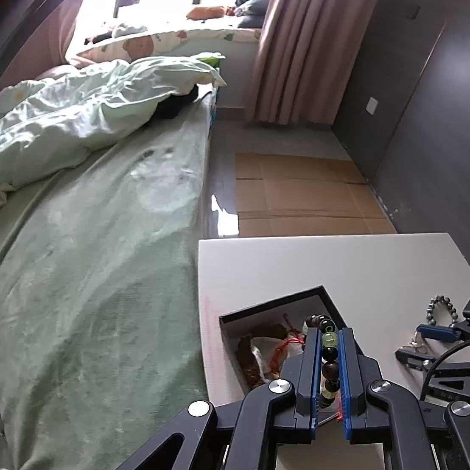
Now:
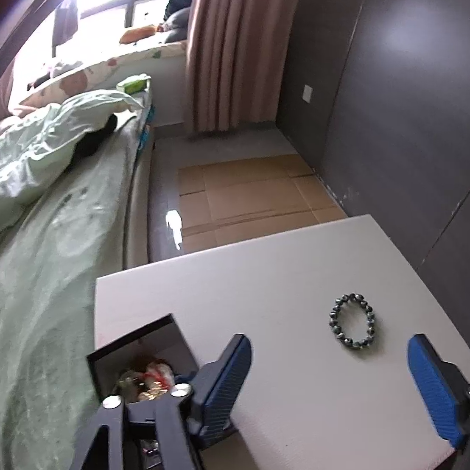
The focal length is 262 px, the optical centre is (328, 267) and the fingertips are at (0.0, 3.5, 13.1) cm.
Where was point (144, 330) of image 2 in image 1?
[289, 298]
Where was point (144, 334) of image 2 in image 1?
[286, 302]
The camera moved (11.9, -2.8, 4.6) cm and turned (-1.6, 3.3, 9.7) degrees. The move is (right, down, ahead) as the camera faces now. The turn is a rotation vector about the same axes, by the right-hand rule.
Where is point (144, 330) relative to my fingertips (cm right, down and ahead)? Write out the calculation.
Same point in image 1: (289, 298)
Lens distortion: too large to triangulate
Depth by eye ~ 18.5 cm
Right of the camera ~ -16.2 cm
Down from the camera ~ 5.5 cm
From the fingertips = (right, down, depth) - fingertips = (-16.2, 5.5, 18.5) - (0.0, 3.5, 13.1) = (-16.2, 2.0, 5.4) cm
Between the fingers? no
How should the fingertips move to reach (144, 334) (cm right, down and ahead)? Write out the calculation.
Same point in image 1: (286, 302)
Lens distortion: too large to triangulate
Depth by eye ~ 18.6 cm
Right of the camera ~ -16.4 cm
Down from the camera ~ 5.9 cm
From the fingertips = (right, down, depth) - fingertips = (-16.4, 5.9, 18.6) - (0.0, 3.5, 13.1) = (-16.4, 2.4, 5.5) cm
Between the fingers? no
